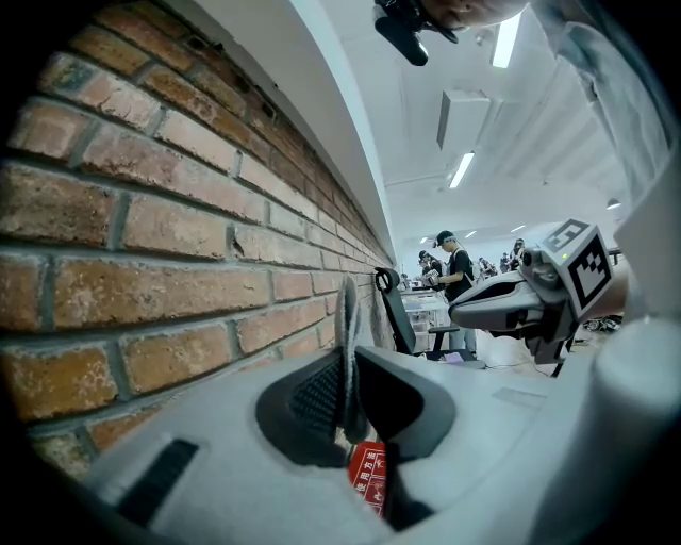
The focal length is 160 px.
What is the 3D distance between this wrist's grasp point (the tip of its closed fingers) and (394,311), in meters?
0.78

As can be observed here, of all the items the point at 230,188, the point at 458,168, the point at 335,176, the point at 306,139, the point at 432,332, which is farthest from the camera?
the point at 458,168

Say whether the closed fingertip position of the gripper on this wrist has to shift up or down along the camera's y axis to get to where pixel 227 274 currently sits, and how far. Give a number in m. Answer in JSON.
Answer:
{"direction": "up", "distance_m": 0.048}

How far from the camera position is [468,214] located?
3.33m

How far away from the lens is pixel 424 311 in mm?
1465

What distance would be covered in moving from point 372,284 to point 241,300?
35.85 inches

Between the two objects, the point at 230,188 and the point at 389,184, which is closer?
the point at 230,188

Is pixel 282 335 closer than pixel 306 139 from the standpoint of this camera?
Yes

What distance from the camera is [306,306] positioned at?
317 millimetres

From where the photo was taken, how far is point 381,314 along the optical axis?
123.7 centimetres

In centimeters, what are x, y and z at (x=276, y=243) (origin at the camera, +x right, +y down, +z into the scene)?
(-11.2, -4.4, 25.4)

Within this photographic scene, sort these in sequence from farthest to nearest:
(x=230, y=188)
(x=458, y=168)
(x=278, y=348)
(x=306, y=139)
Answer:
(x=458, y=168)
(x=306, y=139)
(x=278, y=348)
(x=230, y=188)

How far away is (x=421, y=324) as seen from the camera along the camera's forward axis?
149.0cm

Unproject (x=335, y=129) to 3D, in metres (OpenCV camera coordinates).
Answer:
(-0.018, -0.331, 0.307)

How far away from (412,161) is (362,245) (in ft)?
9.09

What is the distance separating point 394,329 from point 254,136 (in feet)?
2.98

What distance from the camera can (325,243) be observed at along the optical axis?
433 millimetres

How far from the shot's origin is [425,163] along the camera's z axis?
2.50m

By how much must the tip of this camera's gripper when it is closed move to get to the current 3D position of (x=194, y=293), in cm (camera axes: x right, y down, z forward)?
(-15.7, -3.0, 1.6)

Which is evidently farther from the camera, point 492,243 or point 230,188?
point 492,243

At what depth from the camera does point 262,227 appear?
0.746 feet

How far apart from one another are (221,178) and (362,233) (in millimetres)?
818

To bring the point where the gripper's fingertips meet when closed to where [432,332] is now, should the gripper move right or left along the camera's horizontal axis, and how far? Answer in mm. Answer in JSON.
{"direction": "right", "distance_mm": 705}

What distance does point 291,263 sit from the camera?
287mm

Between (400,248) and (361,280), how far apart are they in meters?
4.01

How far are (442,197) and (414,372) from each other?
4.48 metres

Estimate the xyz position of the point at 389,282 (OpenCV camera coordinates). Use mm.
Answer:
(270, 76, 906)
